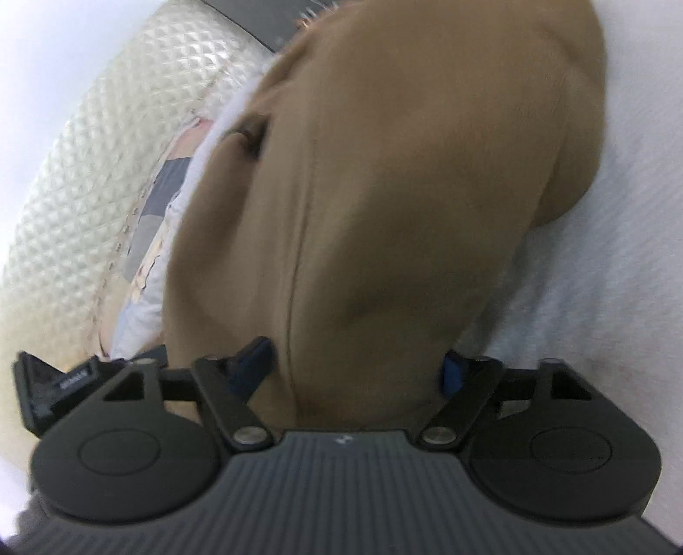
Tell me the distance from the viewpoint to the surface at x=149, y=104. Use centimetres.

About 77 cm from the camera.

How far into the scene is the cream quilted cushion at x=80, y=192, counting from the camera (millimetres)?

I'd estimate 694 mm.

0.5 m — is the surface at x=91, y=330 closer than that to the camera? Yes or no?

no

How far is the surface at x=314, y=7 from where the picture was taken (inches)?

42 in from the camera.

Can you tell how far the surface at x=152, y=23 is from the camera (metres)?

It's 0.70 m away.

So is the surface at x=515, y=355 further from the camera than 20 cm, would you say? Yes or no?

no

